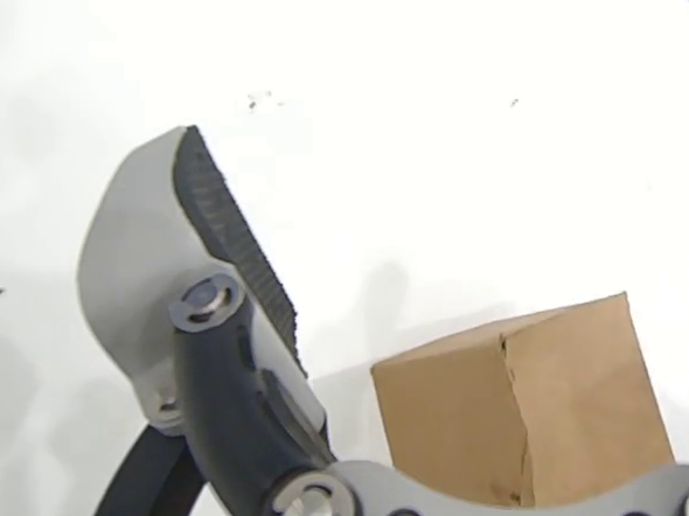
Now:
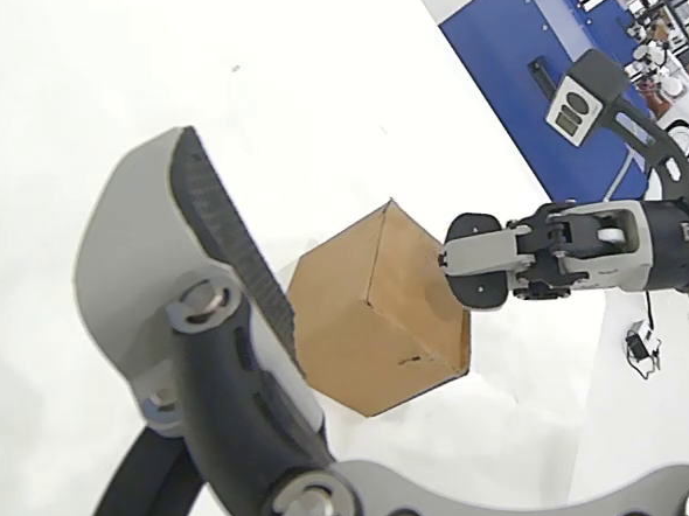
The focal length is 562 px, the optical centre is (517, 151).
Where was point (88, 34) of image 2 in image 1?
[382, 54]
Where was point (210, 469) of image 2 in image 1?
on the gripper
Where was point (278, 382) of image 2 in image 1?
on the gripper
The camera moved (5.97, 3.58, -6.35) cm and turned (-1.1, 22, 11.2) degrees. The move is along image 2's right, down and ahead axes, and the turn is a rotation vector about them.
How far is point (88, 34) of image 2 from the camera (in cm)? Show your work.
Same point in image 1: (382, 54)
Lens distortion: too large to triangulate
Estimated depth ≈ 31.6 cm
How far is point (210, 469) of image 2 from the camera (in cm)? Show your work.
Same point in image 1: it moves with the camera, so can't triangulate
Estimated depth ≈ 6.1 cm
